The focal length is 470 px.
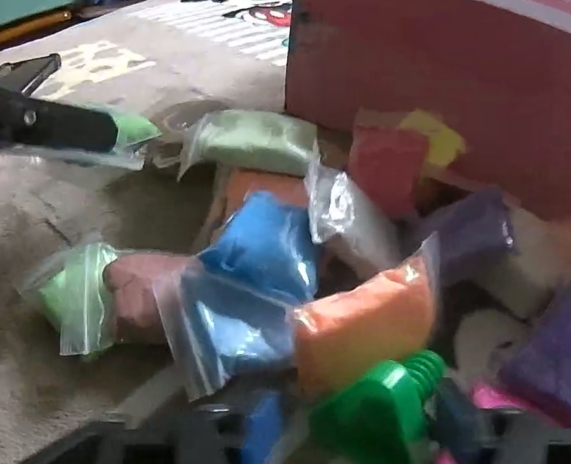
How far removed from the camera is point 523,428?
0.242 feet

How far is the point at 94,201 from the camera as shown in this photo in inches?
9.58

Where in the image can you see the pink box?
(514, 81)

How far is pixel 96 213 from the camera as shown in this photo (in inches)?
9.29

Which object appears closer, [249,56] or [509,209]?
[509,209]

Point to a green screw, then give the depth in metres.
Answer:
(382, 423), 0.108 metres

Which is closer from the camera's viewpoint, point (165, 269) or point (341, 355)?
point (341, 355)

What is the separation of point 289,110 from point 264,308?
19.8 cm

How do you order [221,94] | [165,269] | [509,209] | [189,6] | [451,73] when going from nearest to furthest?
[165,269]
[509,209]
[451,73]
[221,94]
[189,6]

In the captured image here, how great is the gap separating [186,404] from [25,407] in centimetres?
6.7

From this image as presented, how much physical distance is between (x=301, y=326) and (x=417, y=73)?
170mm

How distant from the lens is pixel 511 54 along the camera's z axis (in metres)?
0.21

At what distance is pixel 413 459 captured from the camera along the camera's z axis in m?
0.11

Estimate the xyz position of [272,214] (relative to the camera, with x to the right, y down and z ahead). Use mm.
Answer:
(-5, -6, 177)

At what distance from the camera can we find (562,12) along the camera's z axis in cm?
32.7

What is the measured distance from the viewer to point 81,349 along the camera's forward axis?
16.1 centimetres

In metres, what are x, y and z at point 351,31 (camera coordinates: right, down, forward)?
(0.035, -0.119, 0.260)

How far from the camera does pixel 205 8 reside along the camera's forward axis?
1.852 feet

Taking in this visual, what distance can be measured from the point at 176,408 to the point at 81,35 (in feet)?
1.62
